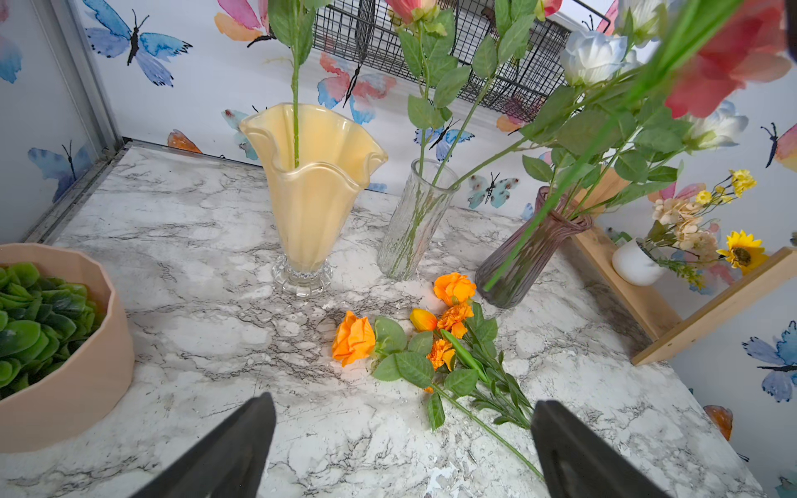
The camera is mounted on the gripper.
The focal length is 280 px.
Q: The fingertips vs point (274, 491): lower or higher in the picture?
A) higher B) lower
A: A
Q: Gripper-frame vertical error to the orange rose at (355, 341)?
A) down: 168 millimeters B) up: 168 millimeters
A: A
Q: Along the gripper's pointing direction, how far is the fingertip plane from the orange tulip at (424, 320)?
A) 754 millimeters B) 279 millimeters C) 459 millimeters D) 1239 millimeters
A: B
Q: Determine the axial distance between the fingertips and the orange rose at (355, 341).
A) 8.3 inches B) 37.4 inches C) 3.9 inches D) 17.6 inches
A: A
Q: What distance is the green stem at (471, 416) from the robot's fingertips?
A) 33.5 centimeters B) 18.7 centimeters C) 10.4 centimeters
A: A
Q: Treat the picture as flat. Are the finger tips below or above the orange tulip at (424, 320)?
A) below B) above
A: A
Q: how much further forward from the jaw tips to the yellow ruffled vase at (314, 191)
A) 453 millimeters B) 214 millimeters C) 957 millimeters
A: B
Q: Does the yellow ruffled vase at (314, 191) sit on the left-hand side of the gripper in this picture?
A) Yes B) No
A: A
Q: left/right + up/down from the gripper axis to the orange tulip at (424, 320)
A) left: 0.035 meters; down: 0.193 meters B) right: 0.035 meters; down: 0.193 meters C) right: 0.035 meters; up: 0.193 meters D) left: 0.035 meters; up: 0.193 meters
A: B
